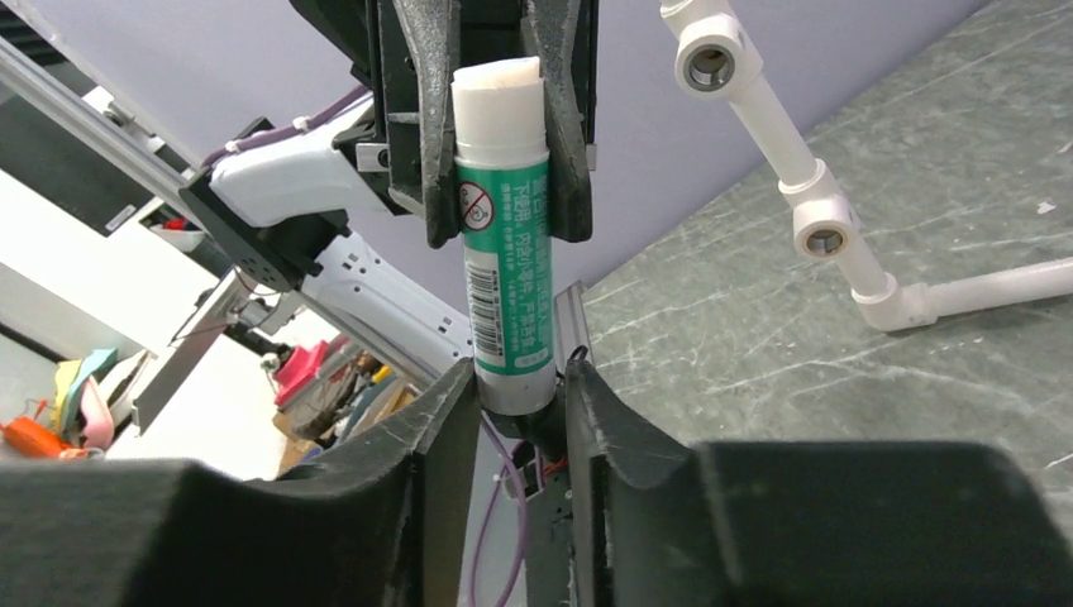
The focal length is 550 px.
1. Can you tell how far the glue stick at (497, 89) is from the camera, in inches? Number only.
3.9
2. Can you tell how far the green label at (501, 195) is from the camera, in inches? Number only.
4.1
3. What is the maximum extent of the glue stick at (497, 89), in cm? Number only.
7.1
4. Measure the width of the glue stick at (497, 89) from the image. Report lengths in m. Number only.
0.016
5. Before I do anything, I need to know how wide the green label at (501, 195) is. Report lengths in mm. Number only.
16
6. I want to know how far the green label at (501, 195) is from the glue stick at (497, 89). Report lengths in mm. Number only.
19
